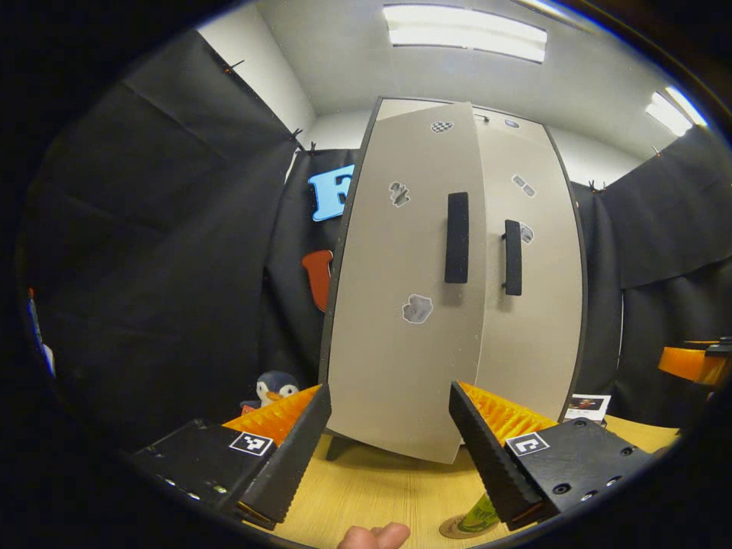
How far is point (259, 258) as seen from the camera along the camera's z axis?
1.052 m

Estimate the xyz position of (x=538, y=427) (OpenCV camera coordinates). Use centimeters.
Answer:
(7.4, 7.9, 6.8)

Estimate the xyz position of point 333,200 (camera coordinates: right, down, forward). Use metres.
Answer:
(-0.167, -0.408, 1.162)

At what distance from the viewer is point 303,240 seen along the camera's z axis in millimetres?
1142

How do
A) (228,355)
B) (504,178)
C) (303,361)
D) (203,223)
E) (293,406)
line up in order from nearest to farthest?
(293,406)
(504,178)
(203,223)
(228,355)
(303,361)

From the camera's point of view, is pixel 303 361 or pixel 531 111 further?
pixel 531 111

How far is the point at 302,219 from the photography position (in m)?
1.161

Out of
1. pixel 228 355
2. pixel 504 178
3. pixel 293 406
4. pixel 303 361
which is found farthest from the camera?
pixel 303 361

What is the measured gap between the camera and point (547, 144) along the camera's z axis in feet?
1.452

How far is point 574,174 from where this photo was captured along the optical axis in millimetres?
1288

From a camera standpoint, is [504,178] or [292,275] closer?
[504,178]

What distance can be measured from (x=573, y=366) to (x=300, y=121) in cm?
240.5

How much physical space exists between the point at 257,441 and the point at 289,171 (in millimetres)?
1416

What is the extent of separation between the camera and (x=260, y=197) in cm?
99.9

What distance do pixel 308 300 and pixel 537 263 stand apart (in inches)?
36.45

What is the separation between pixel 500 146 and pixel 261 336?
1.226 meters

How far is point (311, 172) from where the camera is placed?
125.3 cm

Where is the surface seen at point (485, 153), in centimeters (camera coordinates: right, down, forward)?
(25.7, -31.5, 44.6)

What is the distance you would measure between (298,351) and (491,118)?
1240 mm

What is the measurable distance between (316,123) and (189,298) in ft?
6.798

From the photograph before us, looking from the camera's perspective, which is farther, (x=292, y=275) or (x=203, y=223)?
(x=292, y=275)

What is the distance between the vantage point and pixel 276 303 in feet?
3.537

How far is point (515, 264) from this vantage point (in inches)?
14.12
